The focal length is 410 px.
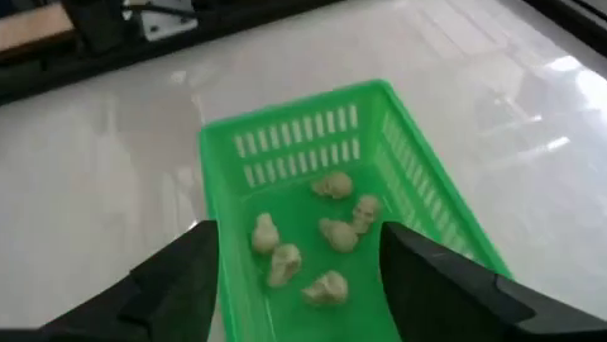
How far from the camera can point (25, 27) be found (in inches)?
18.01

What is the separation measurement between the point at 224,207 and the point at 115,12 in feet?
0.792

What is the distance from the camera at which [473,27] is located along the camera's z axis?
36.6 cm

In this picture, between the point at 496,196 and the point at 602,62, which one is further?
the point at 602,62

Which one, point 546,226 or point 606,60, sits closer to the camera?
point 546,226

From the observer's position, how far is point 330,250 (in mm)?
239

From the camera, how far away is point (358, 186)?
0.864 ft

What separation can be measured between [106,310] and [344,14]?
0.389m

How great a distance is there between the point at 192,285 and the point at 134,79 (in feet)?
1.139

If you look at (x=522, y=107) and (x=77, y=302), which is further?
(x=522, y=107)

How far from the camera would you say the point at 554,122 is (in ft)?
0.949

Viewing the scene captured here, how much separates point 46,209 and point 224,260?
0.607ft

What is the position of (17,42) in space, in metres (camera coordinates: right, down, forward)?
(-0.319, -0.143, 0.432)

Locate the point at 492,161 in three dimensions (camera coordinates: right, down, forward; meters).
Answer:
(0.120, -0.006, 0.274)

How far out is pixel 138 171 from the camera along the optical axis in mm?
300

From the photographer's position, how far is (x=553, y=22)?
1.176 ft

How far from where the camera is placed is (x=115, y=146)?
12.63 inches

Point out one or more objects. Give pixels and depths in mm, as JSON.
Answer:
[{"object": "green bin", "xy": [348, 139], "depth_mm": 261}]
